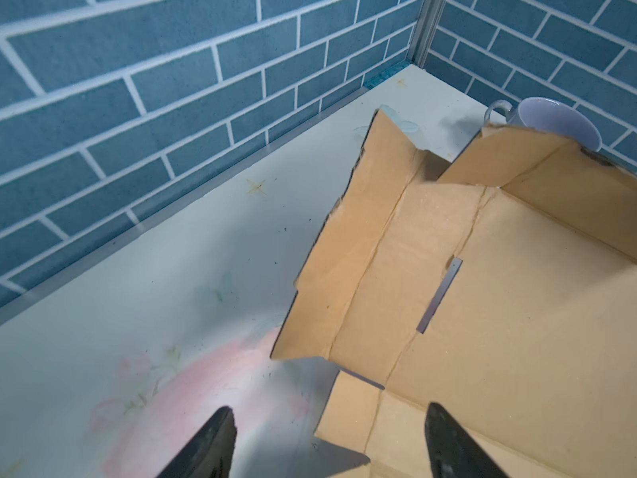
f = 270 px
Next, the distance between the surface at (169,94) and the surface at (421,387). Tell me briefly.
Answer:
Somewhere around 0.353 meters.
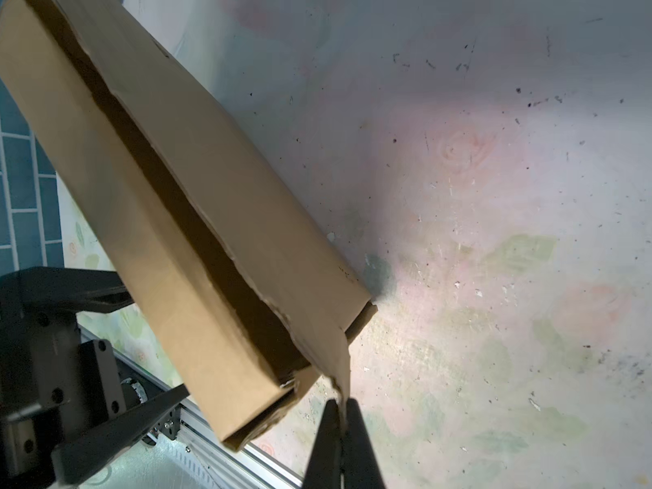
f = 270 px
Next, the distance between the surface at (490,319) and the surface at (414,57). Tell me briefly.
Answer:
Somewhere around 0.220 meters.
